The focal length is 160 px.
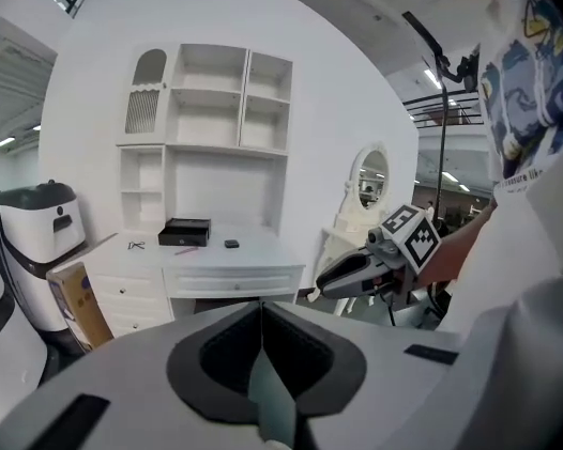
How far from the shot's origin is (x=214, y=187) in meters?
1.038

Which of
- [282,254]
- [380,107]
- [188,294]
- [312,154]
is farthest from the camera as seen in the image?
[380,107]

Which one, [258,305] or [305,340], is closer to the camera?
[305,340]

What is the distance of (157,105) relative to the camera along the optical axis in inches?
22.70

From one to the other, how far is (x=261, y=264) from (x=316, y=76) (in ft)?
4.800

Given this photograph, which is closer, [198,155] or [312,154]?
[198,155]

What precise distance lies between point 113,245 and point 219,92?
3.237 ft

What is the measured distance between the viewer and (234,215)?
1.138 m

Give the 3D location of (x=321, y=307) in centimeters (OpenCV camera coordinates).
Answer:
(41.7, 82.8, 152.9)

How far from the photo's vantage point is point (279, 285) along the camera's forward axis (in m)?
0.715

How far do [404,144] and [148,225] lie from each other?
2.579 metres

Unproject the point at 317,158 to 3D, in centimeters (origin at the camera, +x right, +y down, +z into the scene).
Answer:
(29.1, -52.4, 122.8)

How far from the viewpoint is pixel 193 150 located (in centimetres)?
85.8

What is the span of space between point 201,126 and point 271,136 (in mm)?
485

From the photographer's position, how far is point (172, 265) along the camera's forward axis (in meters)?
0.529

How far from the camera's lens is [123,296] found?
0.472 m

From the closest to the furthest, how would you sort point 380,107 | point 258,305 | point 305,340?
1. point 305,340
2. point 258,305
3. point 380,107

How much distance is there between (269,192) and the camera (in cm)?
118.5

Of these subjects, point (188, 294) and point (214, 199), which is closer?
point (188, 294)

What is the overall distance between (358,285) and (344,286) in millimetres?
20

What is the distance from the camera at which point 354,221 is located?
1.382 metres

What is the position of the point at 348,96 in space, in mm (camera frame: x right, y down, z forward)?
(619, -1122, 1171)

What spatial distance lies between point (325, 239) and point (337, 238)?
0.624 feet
